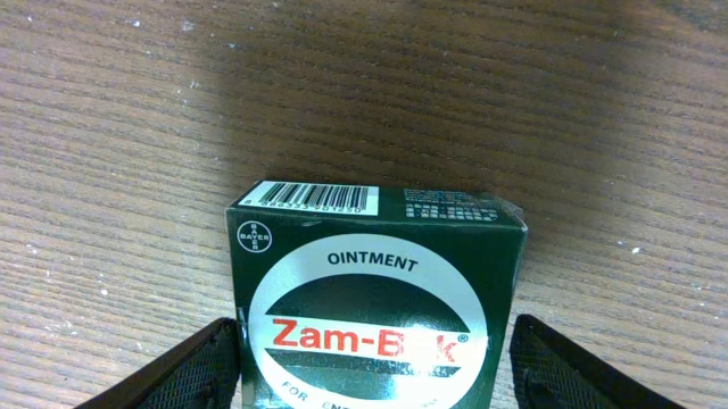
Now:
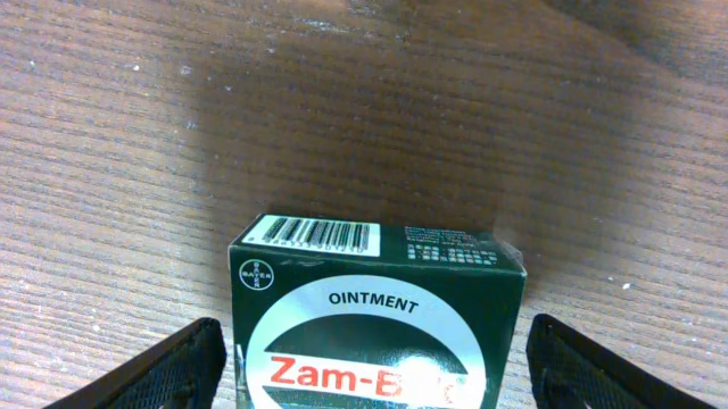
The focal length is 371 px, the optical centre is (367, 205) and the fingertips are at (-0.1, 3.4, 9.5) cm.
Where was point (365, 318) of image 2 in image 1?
[365, 278]
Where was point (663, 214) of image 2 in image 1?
[677, 176]
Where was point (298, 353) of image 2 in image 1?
[299, 315]
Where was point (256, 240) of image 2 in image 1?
[253, 202]
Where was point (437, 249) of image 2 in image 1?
[436, 207]
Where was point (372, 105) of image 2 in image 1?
[380, 61]
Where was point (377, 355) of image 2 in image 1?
[377, 314]
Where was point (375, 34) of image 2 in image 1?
out of view
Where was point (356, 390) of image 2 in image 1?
[358, 350]
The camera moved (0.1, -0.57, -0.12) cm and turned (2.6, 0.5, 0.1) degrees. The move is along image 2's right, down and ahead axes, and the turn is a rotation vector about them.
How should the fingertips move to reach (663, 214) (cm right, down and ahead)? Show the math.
In image 1: (677, 176)
Lens distortion: small
Without the rotation = (677, 176) rotated by (-2.6, -0.5, -0.1) degrees = (671, 193)
Parallax in y = 193 - 214 = -21 px
Pixels from centre = 193 - 205 = -12 px
Depth = (focal length × move down - pixels from centre × move ahead) / parallax = (371 × (-0.57) - (-12) × (-0.12)) / (-21) = (-211.47 - 1.44) / (-21) = -212.91 / (-21) = 10.1 cm
Right of the camera = (x - centre x) × depth / focal length = (663 - 367) × 10.1 / 371 = 8.1 cm
Down from the camera = (y - centre y) × depth / focal length = (214 - 205) × 10.1 / 371 = 0.2 cm
From the fingertips = (right, down, depth) - fingertips = (8.1, 0.2, 10.1) - (-0.1, 3.4, 9.5) = (8.2, -3.2, 0.6) cm
Between the fingers? no
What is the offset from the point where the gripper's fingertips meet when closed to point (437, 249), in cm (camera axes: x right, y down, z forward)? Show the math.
In image 1: (436, 207)
Lens distortion: small
Without the rotation = (436, 207) rotated by (-2.6, -0.5, -0.1) degrees = (433, 224)
Parallax in y = 224 - 249 = -25 px
Pixels from centre = 224 - 205 = 19 px
Depth = (focal length × move down - pixels from centre × move ahead) / parallax = (371 × (-0.57) - 19 × (-0.12)) / (-25) = (-211.47 - (-2.28)) / (-25) = -209.19 / (-25) = 8.4 cm
Right of the camera = (x - centre x) × depth / focal length = (437 - 367) × 8.4 / 371 = 1.6 cm
Down from the camera = (y - centre y) × depth / focal length = (249 - 205) × 8.4 / 371 = 1.0 cm
From the fingertips = (right, down, depth) - fingertips = (1.6, 1.0, 8.4) - (-0.1, 3.4, 9.5) = (1.7, -2.4, -1.1) cm
Between the fingers? no
